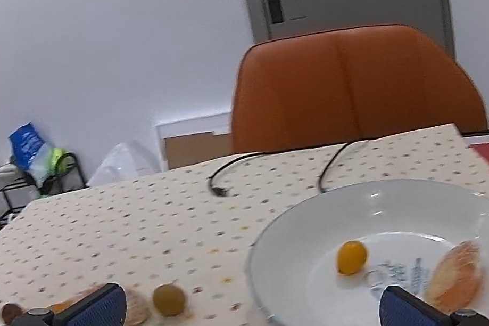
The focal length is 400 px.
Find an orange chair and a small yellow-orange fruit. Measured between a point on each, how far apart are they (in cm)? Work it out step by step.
Orange chair: pixel (351, 86), depth ≈ 67.9 cm
Small yellow-orange fruit: pixel (351, 257), depth ≈ 28.3 cm
Offset in the image plane ≈ 26.1 cm
Depth offset = 67.9 − 28.3 = 39.6 cm
Straight-line distance = √(offset in the image plane² + depth offset²) = √(26.1² + 39.6²) = 47.4 cm
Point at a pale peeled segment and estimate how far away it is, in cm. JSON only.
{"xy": [455, 279], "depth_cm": 23.0}
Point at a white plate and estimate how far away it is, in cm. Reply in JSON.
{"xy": [346, 208], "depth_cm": 33.8}
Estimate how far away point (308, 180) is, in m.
0.46
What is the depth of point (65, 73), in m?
1.71
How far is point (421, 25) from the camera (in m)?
1.48
